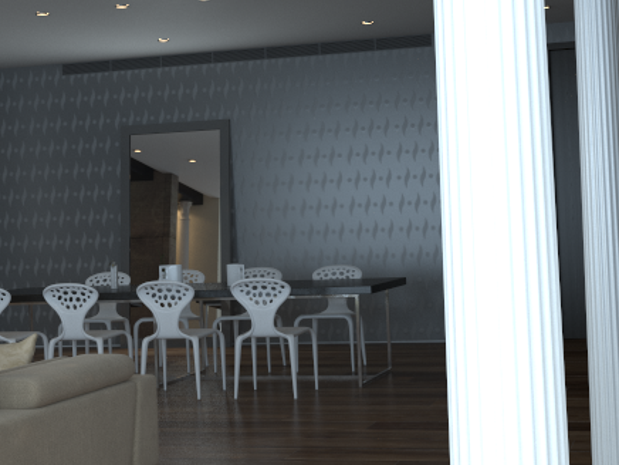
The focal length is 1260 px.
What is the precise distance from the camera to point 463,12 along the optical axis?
1858mm

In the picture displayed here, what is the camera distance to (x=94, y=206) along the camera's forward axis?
13.3m

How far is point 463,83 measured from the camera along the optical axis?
6.11ft

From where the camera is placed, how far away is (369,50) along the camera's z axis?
494 inches

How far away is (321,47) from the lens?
12528 mm

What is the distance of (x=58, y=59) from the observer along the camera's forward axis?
1297 cm

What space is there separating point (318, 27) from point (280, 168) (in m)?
1.70

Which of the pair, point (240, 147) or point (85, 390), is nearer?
point (85, 390)

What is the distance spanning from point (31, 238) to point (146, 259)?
1.41 metres

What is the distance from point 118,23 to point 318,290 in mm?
3370

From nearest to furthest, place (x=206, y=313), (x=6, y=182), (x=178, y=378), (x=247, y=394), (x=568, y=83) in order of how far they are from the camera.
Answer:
(x=247, y=394), (x=178, y=378), (x=568, y=83), (x=206, y=313), (x=6, y=182)

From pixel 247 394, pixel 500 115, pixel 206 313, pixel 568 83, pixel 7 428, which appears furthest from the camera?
pixel 206 313

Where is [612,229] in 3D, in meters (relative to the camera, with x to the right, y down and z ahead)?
(1.12, -0.01, 4.67)

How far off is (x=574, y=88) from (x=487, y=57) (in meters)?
10.4

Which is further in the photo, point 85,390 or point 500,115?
point 85,390

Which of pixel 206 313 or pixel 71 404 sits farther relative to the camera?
pixel 206 313

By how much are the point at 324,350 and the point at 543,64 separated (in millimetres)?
10077

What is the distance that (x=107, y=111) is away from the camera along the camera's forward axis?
13.2 meters

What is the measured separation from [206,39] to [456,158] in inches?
407

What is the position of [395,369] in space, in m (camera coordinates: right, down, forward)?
(0.69, 1.09, 10.14)

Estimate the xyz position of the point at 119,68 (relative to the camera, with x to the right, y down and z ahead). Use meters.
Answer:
(-1.99, -1.71, 13.15)

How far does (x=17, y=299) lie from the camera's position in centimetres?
975

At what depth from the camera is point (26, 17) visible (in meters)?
10.4
